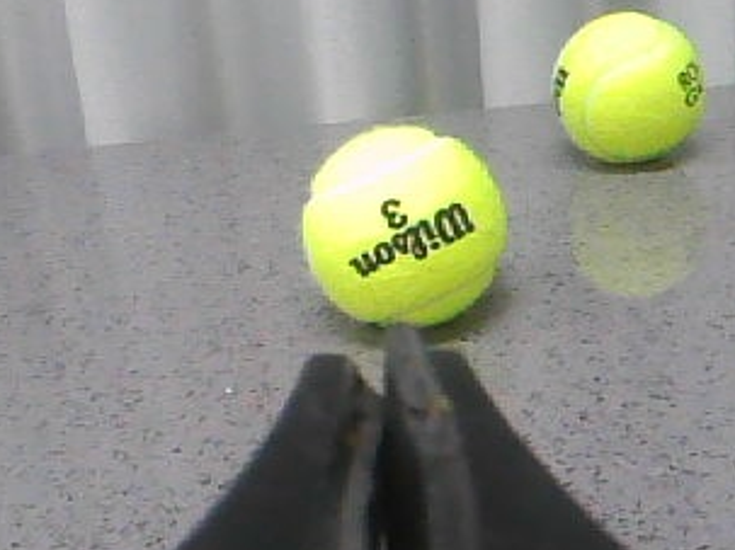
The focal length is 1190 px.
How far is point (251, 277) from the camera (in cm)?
46.3
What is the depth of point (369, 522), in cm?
10.2
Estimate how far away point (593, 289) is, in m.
0.42
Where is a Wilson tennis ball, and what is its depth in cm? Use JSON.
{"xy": [401, 226], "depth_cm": 37.0}
